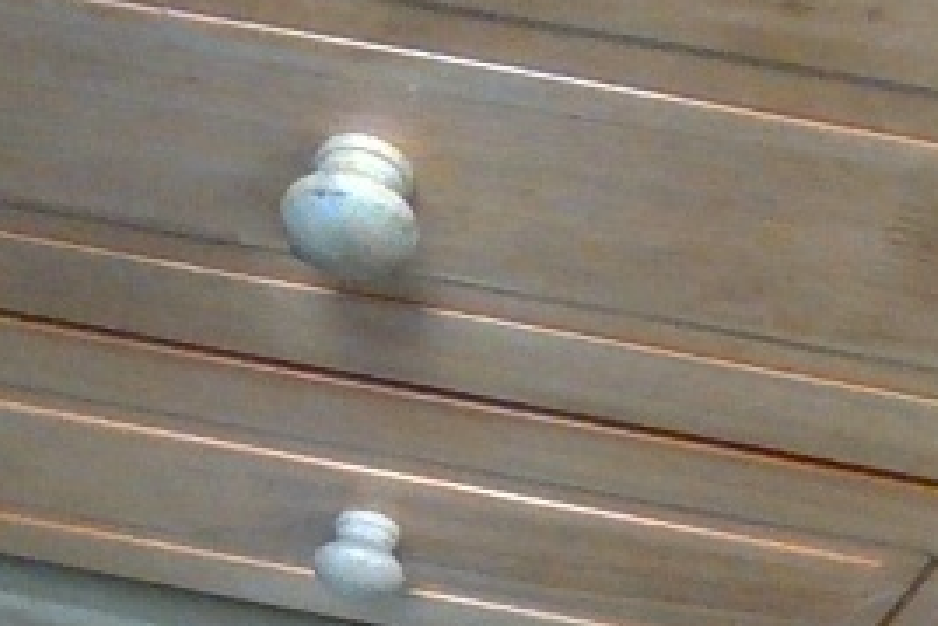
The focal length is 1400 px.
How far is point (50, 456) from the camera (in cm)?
38.7
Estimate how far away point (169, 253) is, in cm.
29.2
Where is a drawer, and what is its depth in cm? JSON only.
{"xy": [113, 452], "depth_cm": 37.9}
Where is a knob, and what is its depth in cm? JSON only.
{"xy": [348, 215], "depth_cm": 24.2}
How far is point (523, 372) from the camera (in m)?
0.308
